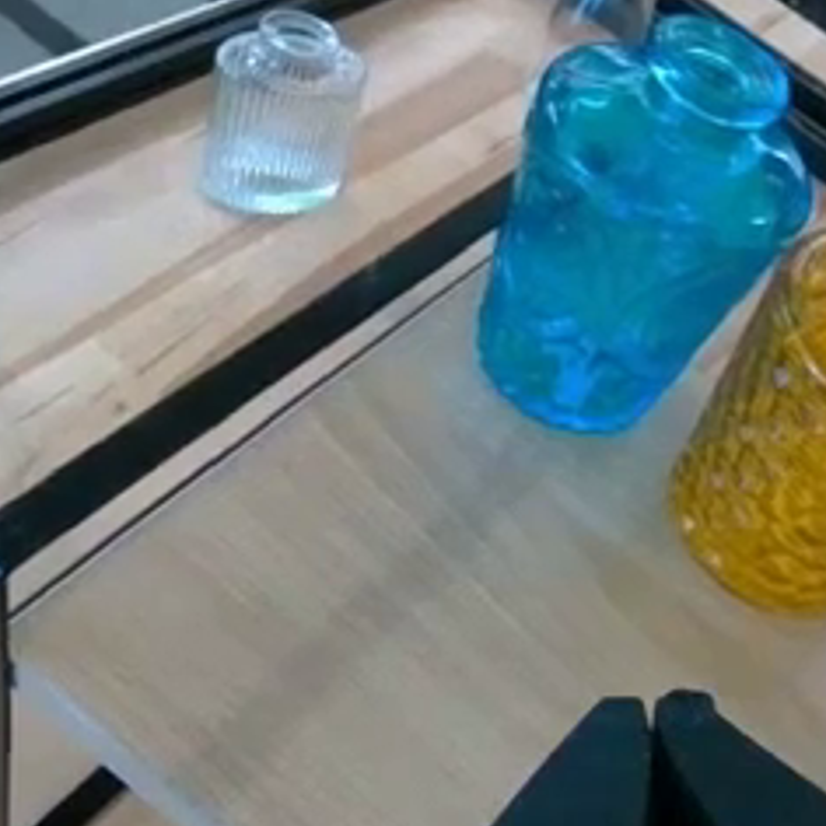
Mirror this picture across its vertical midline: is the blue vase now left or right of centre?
left
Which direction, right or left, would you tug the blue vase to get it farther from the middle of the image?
right
